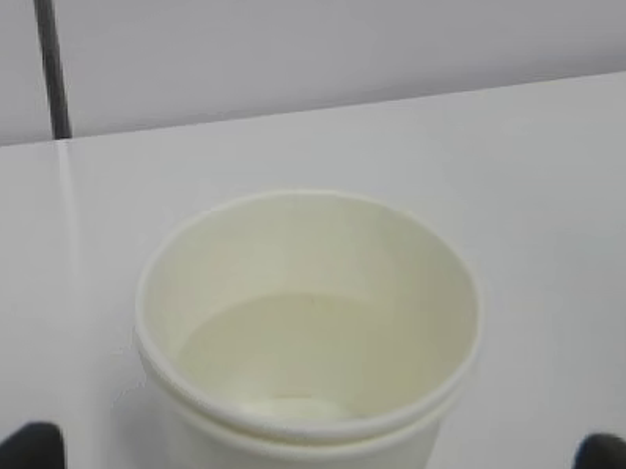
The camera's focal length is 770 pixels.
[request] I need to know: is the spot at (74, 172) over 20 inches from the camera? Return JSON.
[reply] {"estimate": false}
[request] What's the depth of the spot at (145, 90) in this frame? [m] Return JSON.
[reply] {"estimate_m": 0.388}
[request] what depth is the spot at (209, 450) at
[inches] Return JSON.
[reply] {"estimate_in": 5.5}
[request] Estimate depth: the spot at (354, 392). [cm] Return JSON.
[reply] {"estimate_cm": 21.0}
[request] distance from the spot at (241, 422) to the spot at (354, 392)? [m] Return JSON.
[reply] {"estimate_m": 0.084}
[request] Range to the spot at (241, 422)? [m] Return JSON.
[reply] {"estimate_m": 0.130}
